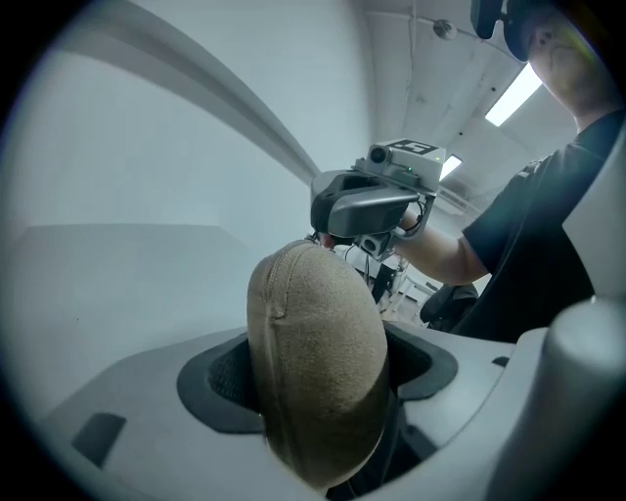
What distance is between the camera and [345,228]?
3.97 inches

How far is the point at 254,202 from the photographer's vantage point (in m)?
1.043

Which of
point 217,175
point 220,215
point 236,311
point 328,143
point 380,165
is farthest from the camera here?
point 328,143

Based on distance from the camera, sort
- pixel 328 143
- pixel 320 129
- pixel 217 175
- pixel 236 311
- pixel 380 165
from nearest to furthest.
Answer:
1. pixel 380 165
2. pixel 236 311
3. pixel 217 175
4. pixel 320 129
5. pixel 328 143

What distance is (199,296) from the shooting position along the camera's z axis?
33.0 centimetres

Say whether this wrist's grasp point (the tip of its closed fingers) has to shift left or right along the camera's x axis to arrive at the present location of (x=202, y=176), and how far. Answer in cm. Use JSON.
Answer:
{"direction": "left", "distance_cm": 60.6}

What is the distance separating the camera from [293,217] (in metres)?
1.685

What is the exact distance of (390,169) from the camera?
0.473 ft

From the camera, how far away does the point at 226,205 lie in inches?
33.08

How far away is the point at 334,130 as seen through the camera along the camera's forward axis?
3.897 ft

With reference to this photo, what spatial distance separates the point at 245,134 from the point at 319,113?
2.030 feet

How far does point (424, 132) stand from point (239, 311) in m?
3.182

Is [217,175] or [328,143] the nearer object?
[217,175]

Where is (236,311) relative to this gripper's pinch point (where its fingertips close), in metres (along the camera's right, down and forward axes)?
(-0.230, 0.112, 0.247)

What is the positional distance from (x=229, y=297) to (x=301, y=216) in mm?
1561

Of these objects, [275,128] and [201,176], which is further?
[275,128]

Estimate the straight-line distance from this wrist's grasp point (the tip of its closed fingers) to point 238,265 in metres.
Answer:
0.573

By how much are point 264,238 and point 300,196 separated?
0.617 m

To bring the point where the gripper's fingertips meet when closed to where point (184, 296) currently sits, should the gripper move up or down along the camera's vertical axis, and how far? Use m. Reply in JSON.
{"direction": "down", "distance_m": 0.065}

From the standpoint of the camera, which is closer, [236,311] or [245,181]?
[236,311]

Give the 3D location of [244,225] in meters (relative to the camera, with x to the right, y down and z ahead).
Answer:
(-0.567, -0.196, 1.063)

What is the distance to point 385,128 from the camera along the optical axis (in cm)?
208.0

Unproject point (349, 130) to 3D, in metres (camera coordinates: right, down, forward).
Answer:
(0.374, -1.409, 1.429)

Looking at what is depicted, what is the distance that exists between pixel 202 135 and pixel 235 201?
0.450m

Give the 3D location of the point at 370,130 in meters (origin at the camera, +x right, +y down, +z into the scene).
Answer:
(0.866, -1.988, 1.967)

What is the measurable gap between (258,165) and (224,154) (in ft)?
0.901

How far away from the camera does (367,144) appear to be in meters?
2.196
